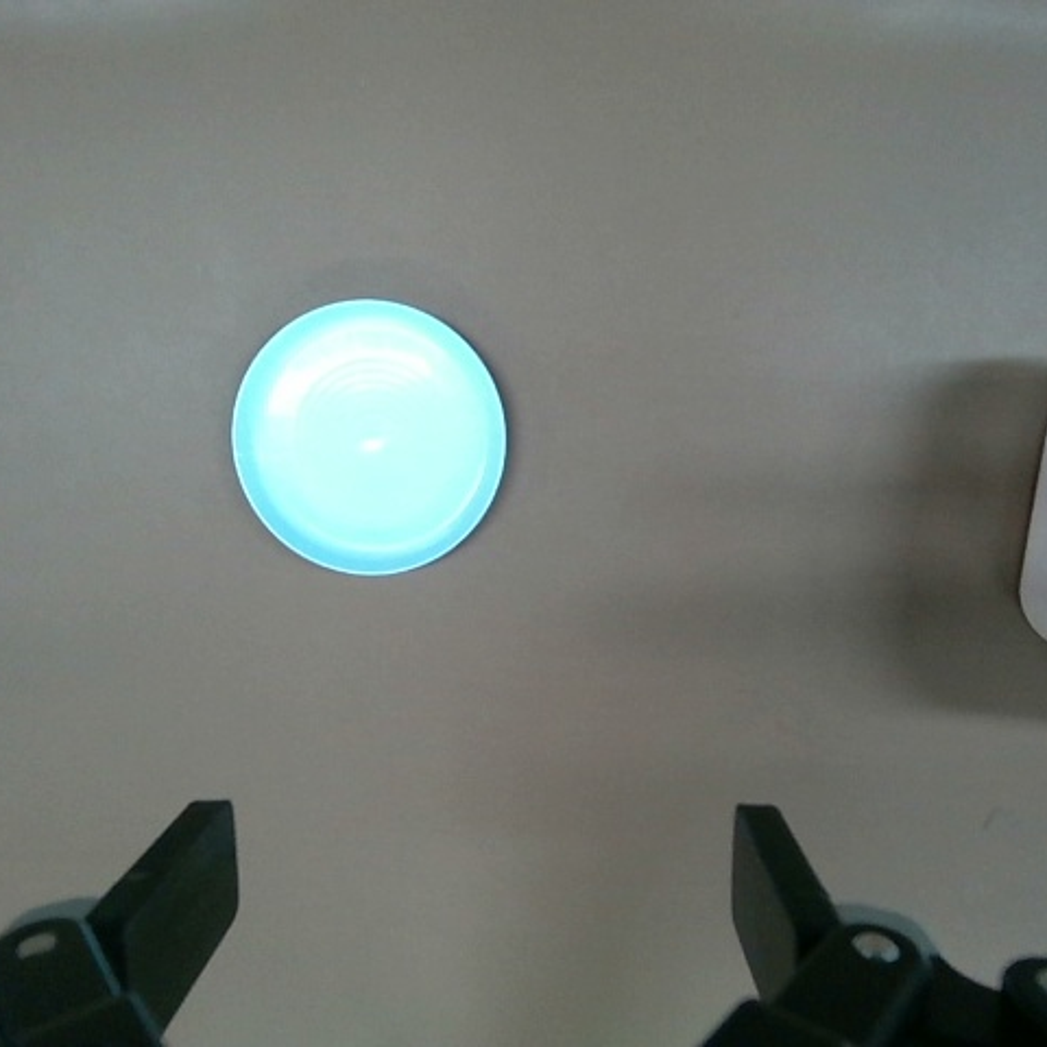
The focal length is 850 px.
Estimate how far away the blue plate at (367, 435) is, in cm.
57.2
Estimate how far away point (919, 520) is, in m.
0.595
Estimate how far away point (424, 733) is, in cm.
61.6
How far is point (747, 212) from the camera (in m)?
0.565
